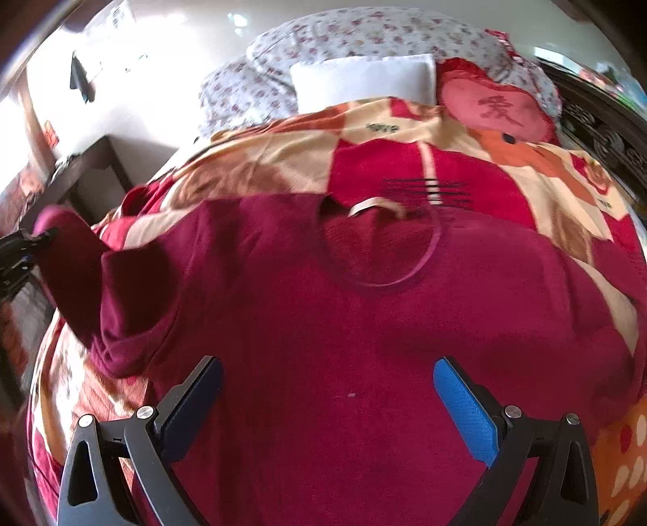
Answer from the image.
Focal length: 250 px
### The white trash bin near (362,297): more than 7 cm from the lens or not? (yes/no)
I don't see a white trash bin.

### In this picture, how far from the camera is the maroon sweatshirt near (344,323)? A rough figure will do. Use a full sentence.
The distance from the camera to the maroon sweatshirt near (344,323) is 16 cm.

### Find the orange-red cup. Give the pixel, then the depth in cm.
This photo doesn't show any orange-red cup.

